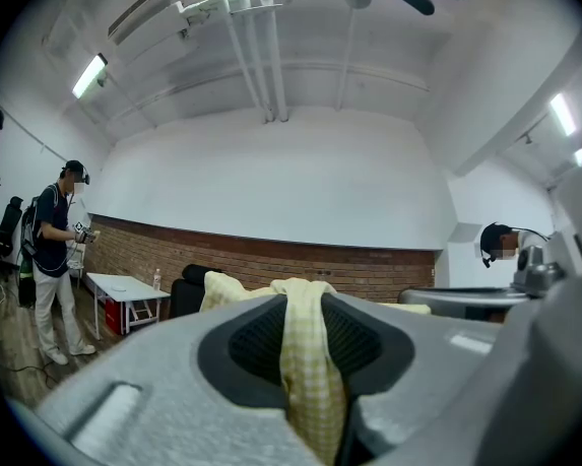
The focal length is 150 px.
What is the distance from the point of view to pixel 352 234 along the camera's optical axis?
1189 millimetres

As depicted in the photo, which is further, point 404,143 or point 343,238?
point 404,143

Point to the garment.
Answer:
[310, 372]

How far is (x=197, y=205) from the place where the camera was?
1.41m

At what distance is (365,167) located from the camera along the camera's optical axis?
130.1 cm

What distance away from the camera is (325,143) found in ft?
4.59

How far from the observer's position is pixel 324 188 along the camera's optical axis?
4.257ft

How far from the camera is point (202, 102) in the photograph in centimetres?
155.8

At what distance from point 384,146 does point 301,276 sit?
5.238 ft

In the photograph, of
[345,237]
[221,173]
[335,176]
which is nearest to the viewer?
[345,237]

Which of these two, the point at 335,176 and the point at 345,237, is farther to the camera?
the point at 335,176

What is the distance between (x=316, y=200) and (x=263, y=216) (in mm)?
475

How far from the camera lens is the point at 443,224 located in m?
1.07

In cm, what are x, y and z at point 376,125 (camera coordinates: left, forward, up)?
(-99.7, 140.6, 127.9)

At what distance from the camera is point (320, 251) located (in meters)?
1.31

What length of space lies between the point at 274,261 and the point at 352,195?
0.90m

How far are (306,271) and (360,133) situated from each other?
1.57 m

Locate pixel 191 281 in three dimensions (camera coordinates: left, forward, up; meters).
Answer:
(0.875, 1.219, -0.434)
